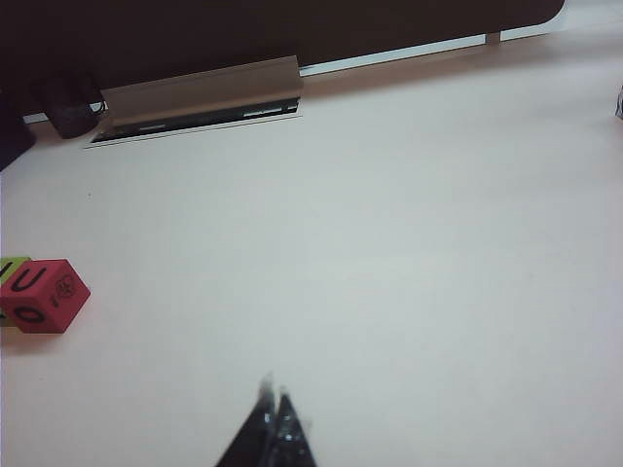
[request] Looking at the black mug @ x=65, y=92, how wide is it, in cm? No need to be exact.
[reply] 10 cm
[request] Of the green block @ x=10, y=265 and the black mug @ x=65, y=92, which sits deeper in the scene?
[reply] the black mug
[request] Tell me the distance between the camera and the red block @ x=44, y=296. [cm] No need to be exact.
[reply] 41 cm
